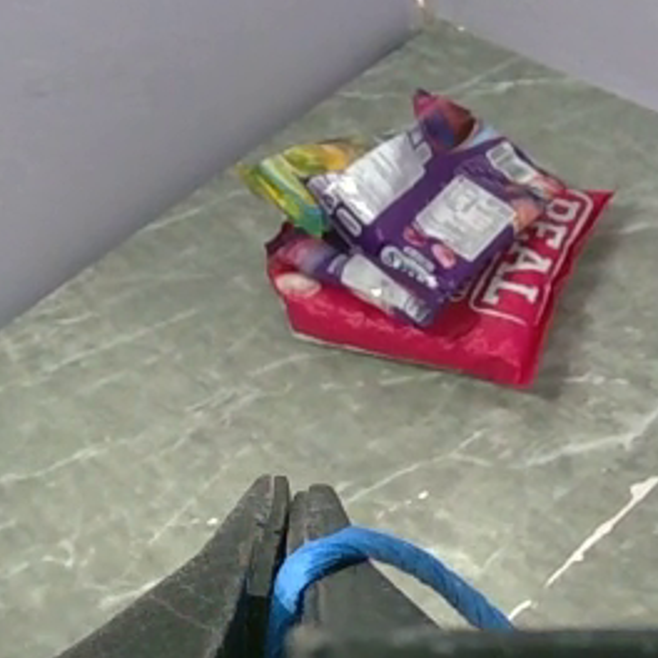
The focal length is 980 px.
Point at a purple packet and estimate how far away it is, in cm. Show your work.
Pixel: (432, 203)
Edge pixels: (388, 139), (494, 258)
Size in the image = √((494 − 388)² + (258 − 139)²) = 159 px
Actual size ≈ 10.7 cm
Depth = focal length × actual size ÷ size in the image = 980 × 10.7 ÷ 159 = 65.9 cm
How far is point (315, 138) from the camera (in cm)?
90.3
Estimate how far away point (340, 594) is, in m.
0.093
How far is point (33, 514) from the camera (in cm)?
70.9
